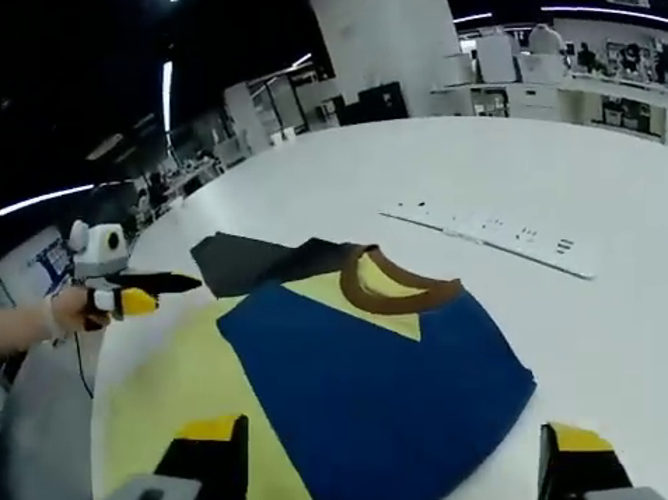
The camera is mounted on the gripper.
Length of the straight line joining pixel (x=317, y=118) and pixel (x=346, y=118) (cm)? Answer in a sentence.
Answer:
The direct distance between pixel (x=317, y=118) and pixel (x=346, y=118) works out to 324cm.
Length of the straight line joining pixel (x=587, y=364) and pixel (x=350, y=111) (cm)? Answer in a sentence.
Answer:
The direct distance between pixel (x=587, y=364) and pixel (x=350, y=111) works out to 305cm.
Length of the straight line joining pixel (x=517, y=65) and pixel (x=286, y=460) (cm)? Answer in a sentence.
Answer:
The direct distance between pixel (x=517, y=65) and pixel (x=286, y=460) works out to 244cm.
Distance from camera: which is greater, pixel (x=346, y=118) or pixel (x=317, y=118)? Answer in a sentence.
Answer:
In this photo, of pixel (x=346, y=118) and pixel (x=317, y=118), the more distant one is pixel (x=317, y=118).
